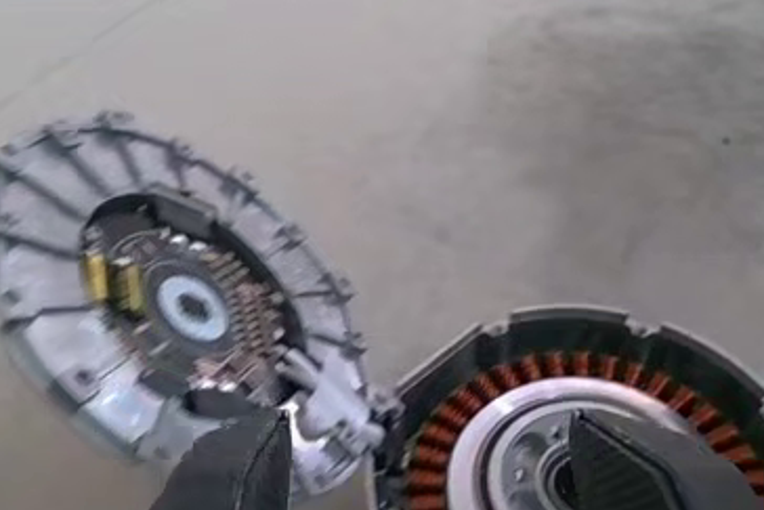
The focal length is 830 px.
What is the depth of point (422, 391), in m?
0.191
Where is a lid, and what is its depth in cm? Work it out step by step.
Pixel: (158, 296)
Endpoints: (8, 146), (342, 480)
Span in the image = sqrt((342 - 8)^2 + (480 - 146)^2) = 472 px
True span: about 8.4 cm
Distance from the camera = focal length * true span / span in the image = 830 * 8.4 / 472 = 14.8 cm
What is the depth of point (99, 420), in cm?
12.1
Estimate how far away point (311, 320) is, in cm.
17.1
